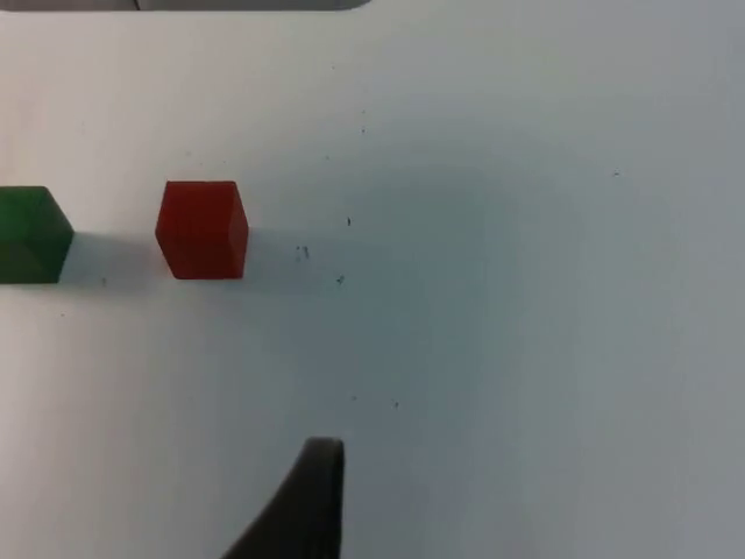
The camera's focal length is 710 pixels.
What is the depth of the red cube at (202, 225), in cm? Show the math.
Actual size ≈ 6.9 cm
Edges: (202, 182), (202, 278)
Size in pixels = 278 - 182 = 96 px
Depth = focal length × actual size / size in pixels = 710 × 6.9 / 96 = 51.0 cm
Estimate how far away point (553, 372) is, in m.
0.464
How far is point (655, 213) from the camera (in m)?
0.537
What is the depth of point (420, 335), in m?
0.483
